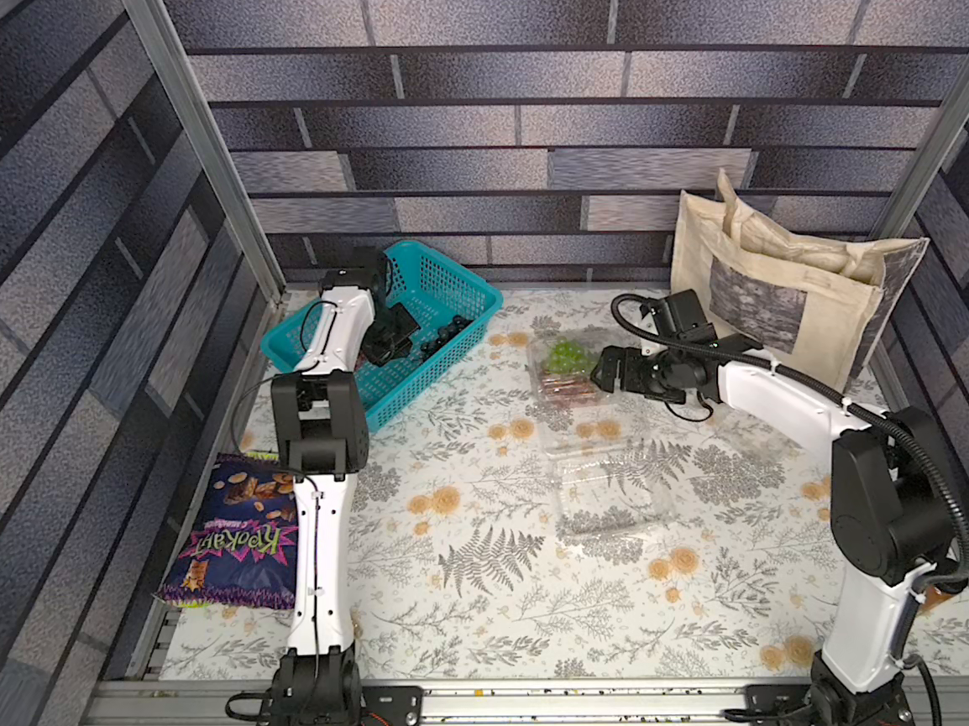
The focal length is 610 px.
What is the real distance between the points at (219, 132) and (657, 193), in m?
0.757
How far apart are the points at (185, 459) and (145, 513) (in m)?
0.114
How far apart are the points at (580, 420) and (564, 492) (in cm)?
13.4
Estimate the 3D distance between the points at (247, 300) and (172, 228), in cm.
28.1
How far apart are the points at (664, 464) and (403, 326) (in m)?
0.489
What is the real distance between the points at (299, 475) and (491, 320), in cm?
54.9
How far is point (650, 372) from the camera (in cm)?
84.2
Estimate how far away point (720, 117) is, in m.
1.006
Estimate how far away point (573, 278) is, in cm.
126.5
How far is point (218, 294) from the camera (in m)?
1.078
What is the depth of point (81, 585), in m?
0.749
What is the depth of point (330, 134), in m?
1.019
